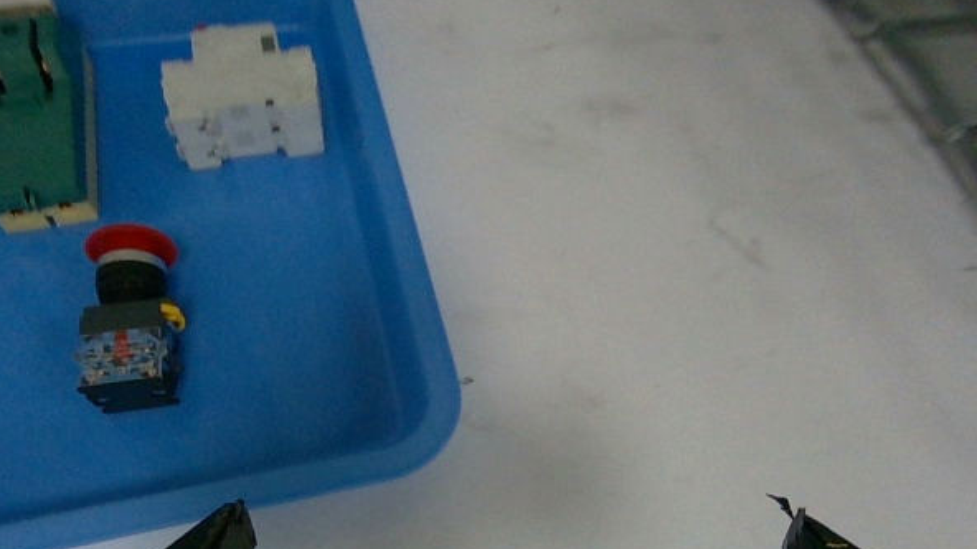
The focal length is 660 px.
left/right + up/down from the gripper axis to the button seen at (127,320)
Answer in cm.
left: 14.0, down: 4.7
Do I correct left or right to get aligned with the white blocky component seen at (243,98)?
left
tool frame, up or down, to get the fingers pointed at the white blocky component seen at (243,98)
up
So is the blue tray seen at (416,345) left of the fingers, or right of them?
left
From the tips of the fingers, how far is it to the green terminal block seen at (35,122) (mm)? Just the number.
329
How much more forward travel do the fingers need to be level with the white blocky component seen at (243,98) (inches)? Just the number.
10.6
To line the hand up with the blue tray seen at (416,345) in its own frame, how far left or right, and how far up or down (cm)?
left: 2.2, down: 6.1
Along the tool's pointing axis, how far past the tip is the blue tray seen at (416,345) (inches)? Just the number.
6.7
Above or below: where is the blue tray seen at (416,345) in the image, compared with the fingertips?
above
